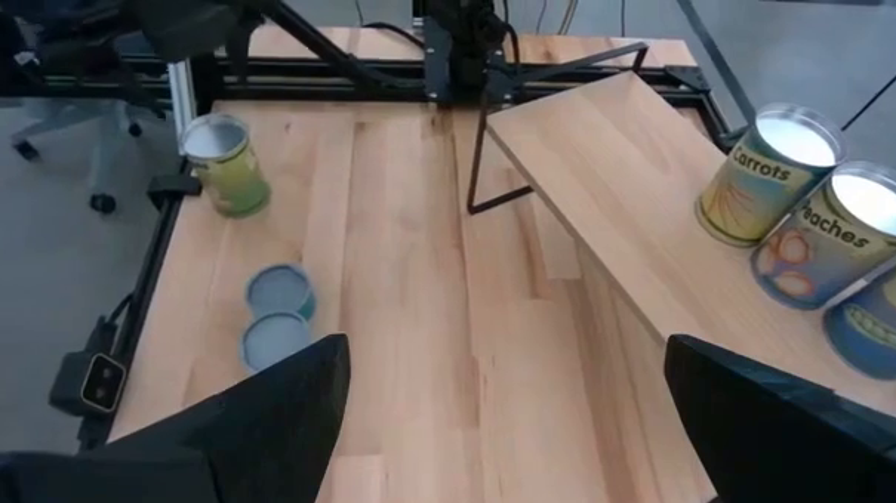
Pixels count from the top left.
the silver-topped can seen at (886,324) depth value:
32.6 cm
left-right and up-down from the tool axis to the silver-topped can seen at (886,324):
right by 27.8 cm, down by 9.4 cm
